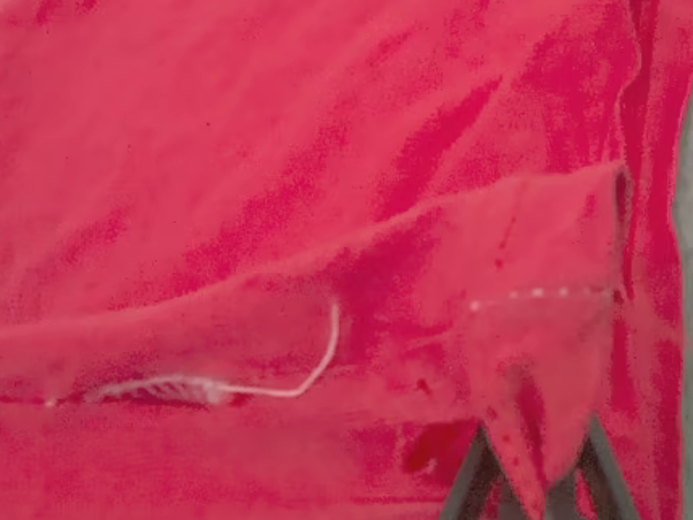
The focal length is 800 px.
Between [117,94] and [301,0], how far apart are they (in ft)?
0.23

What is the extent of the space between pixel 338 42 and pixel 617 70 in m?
0.09

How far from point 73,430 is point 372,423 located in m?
0.09

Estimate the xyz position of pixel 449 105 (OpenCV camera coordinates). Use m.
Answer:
(0.026, -0.039, 0.202)

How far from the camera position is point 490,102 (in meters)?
0.20

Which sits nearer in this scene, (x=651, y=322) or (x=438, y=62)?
(x=651, y=322)

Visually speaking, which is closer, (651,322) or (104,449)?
(651,322)

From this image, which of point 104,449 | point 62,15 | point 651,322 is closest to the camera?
point 651,322

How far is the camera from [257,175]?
227mm

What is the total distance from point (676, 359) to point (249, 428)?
0.10 m

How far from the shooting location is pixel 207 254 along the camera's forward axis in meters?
0.22

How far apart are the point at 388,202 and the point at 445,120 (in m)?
0.03

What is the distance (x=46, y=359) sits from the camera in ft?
0.75

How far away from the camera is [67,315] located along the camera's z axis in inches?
9.67

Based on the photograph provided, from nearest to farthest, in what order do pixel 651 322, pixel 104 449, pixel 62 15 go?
1. pixel 651 322
2. pixel 104 449
3. pixel 62 15

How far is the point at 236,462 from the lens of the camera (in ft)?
0.63

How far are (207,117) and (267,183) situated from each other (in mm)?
44

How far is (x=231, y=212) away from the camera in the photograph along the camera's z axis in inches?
8.89

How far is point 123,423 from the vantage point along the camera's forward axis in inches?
8.39

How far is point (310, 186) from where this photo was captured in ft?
0.71

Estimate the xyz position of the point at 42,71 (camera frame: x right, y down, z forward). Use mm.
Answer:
(-107, -67, 314)

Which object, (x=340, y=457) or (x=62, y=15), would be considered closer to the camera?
(x=340, y=457)

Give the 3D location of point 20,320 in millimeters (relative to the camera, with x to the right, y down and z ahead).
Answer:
(-94, 18, 255)
